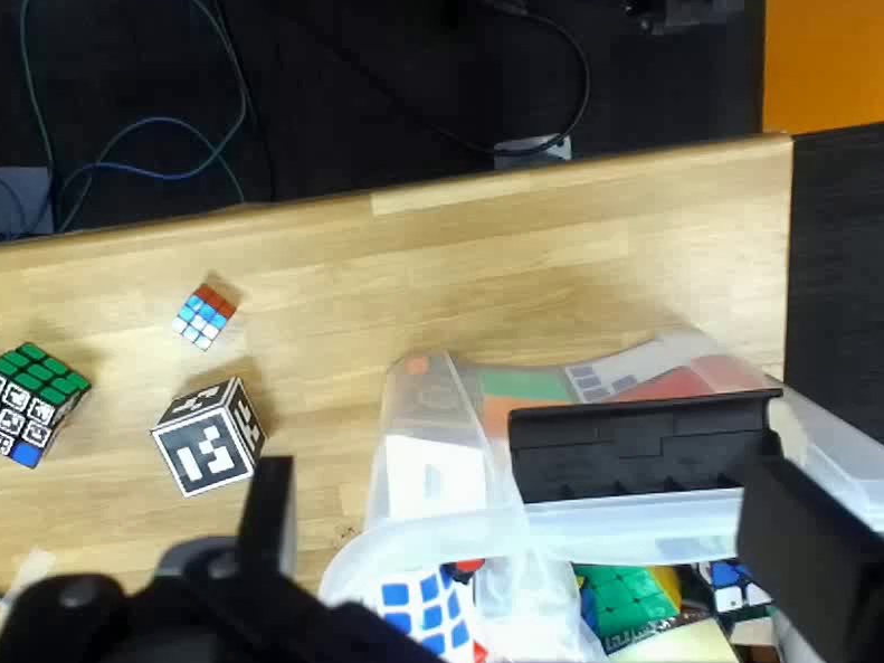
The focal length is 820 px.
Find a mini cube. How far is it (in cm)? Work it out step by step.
Position in the image: (207, 432)
Endpoints: (190, 393), (228, 482)
Size in the image = sqrt((228 - 190)**2 + (482 - 393)**2) = 97 px
True size ~ 6.8 cm
Distance from the camera = focal length * true size / size in the image = 820 * 6.8 / 97 = 57.5 cm
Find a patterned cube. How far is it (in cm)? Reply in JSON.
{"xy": [34, 390], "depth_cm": 54.0}
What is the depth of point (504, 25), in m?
1.216
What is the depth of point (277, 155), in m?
1.289
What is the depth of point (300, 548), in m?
0.640
